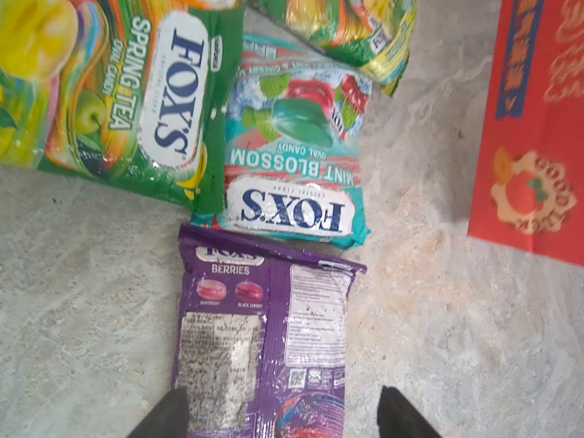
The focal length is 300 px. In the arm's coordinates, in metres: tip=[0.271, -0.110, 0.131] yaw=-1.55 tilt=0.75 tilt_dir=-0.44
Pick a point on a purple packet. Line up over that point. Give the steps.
Purple packet: pixel (258, 367)
Spot straight below the gripper: (228, 347)
Error right in the picture ≈ 0.018 m
Error up in the picture ≈ -0.012 m
Picture right, in the arm's axes = (cos(yaw), sin(yaw)) = (cos(-1.55), sin(-1.55)) = (0.021, -1.000)
Picture up, in the arm's axes = (-sin(yaw), cos(yaw)) = (1.000, 0.021)
Move = error right × picture right + error up × picture up = 0.018 × (0.021, -1.000) + (-0.012) × (1.000, 0.021) = (-0.012, -0.018) m
New position = tip + move = (0.271, -0.110) + (-0.012, -0.018) = (0.259, -0.128) m
Length of the move = √((-0.012)² + (-0.018)²) = 0.022 m
Already lined up (within 0.02 m)? 0.022 ≥ 0.02, so no
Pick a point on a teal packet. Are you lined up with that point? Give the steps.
Teal packet: pixel (297, 106)
Spot straight below the gripper: (228, 347)
Error right in the picture ≈ 0.039 m
Error up in the picture ≈ 0.145 m
Picture right, in the arm's axes = (cos(yaw), sin(yaw)) = (cos(-1.55), sin(-1.55)) = (0.021, -1.000)
Picture up, in the arm's axes = (-sin(yaw), cos(yaw)) = (1.000, 0.021)
Move = error right × picture right + error up × picture up = 0.039 × (0.021, -1.000) + 0.145 × (1.000, 0.021) = (0.146, -0.036) m
New position = tip + move = (0.271, -0.110) + (0.146, -0.036) = (0.417, -0.146) m
Length of the move = √(0.146² + (-0.036)²) = 0.150 m
Lined up (within 0.02 m)? 0.150 ≥ 0.02, so no
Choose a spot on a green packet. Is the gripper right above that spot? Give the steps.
Green packet: pixel (67, 72)
Spot straight below the gripper: (228, 347)
Error right in the picture ≈ -0.094 m
Error up in the picture ≈ 0.140 m
Picture right, in the arm's axes = (cos(yaw), sin(yaw)) = (cos(-1.55), sin(-1.55)) = (0.021, -1.000)
Picture up, in the arm's axes = (-sin(yaw), cos(yaw)) = (1.000, 0.021)
Move = error right × picture right + error up × picture up = -0.094 × (0.021, -1.000) + 0.140 × (1.000, 0.021) = (0.138, 0.097) m
New position = tip + move = (0.271, -0.110) + (0.138, 0.097) = (0.409, -0.013) m
Length of the move = √(0.138² + 0.097²) = 0.169 m
Lined up (within 0.02 m)? 0.169 ≥ 0.02, so no
